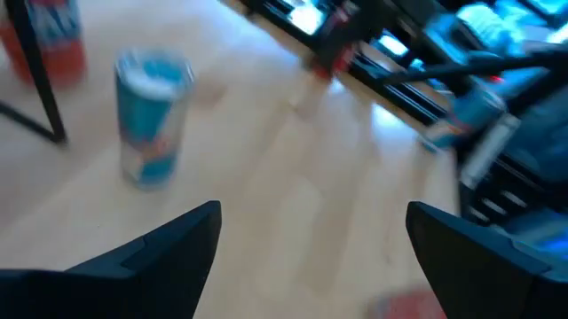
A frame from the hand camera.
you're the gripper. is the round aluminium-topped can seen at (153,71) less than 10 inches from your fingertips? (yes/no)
yes

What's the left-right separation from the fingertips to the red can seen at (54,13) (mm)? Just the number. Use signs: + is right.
-212

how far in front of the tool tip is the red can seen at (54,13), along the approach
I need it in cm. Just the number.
17.9

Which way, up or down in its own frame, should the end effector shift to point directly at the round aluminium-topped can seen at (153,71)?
up

